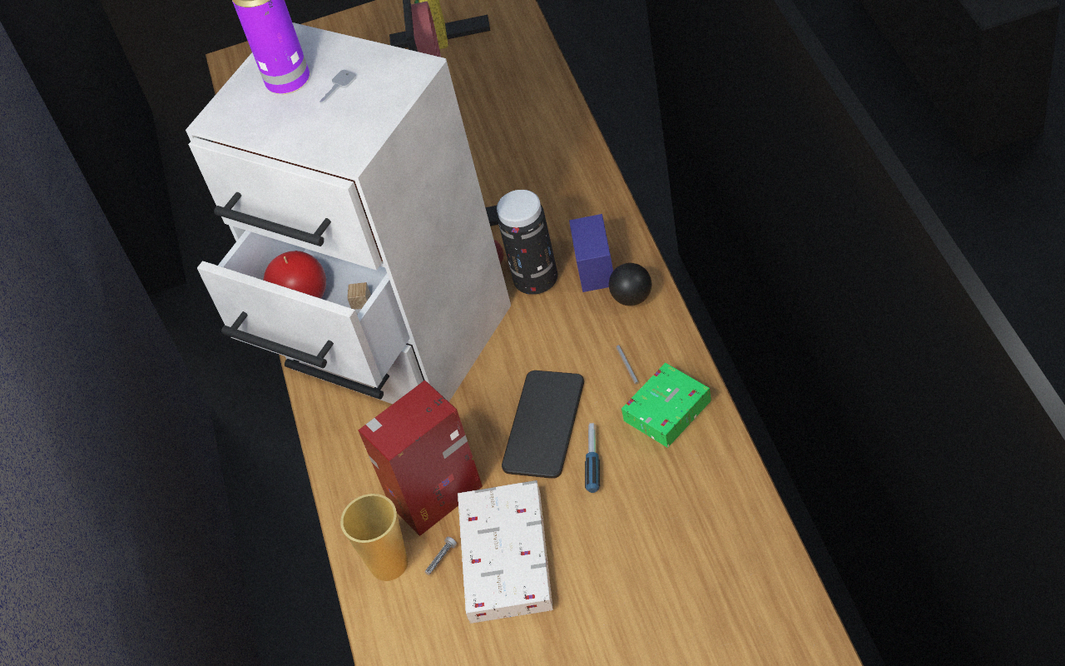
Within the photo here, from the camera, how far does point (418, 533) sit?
1.874 metres

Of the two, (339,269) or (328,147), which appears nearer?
(328,147)

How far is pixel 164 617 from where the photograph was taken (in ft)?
7.087

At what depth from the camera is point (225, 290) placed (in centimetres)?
183.4

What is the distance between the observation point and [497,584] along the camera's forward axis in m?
1.788

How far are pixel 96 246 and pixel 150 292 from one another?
33.64 inches

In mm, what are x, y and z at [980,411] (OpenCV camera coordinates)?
(492, 86, 1705)

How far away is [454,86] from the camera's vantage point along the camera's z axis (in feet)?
7.824

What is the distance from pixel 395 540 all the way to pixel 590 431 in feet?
0.945

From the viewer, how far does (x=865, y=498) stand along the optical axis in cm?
234.7

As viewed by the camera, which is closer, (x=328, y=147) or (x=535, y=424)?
(x=328, y=147)

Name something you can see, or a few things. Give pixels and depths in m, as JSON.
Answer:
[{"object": "key", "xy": [339, 82], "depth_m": 1.756}]

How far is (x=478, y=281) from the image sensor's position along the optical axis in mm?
1982

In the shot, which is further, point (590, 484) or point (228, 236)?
point (228, 236)

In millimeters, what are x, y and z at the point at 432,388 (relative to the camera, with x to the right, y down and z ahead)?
(-117, 64, 1809)

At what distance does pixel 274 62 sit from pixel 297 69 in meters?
0.031

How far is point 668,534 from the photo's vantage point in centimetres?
182.4

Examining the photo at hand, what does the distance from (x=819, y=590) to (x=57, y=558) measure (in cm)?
85.6
